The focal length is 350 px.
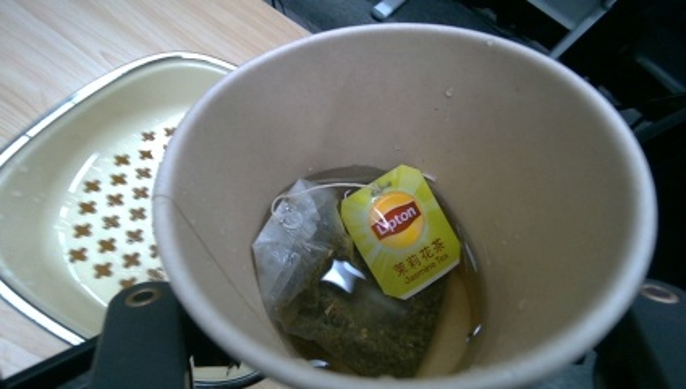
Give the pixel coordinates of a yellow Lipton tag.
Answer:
(400,232)

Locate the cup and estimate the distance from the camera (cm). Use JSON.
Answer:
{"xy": [516, 162], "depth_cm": 9.8}

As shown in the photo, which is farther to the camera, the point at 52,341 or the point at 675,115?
the point at 675,115

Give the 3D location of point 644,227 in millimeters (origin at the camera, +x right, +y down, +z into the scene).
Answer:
(51, 5, 59)

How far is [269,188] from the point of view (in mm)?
118

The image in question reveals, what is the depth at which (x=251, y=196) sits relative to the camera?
0.349 feet

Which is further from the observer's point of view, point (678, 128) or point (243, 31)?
point (678, 128)

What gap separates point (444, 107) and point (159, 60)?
0.485ft

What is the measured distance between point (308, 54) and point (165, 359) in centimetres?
8.0

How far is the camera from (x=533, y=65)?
85mm

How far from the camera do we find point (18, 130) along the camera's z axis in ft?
0.863

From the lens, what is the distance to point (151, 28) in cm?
34.5

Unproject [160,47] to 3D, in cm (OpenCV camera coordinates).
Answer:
(-17.5, -14.3, 33.8)

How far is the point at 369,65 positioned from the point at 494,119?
4.0 centimetres

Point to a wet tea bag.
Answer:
(340, 299)

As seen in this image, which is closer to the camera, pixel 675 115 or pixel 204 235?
pixel 204 235

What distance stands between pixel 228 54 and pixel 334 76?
0.980 feet

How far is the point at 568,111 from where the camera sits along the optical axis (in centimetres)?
8.1

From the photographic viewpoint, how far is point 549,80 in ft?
0.273

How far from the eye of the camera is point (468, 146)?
0.380 ft
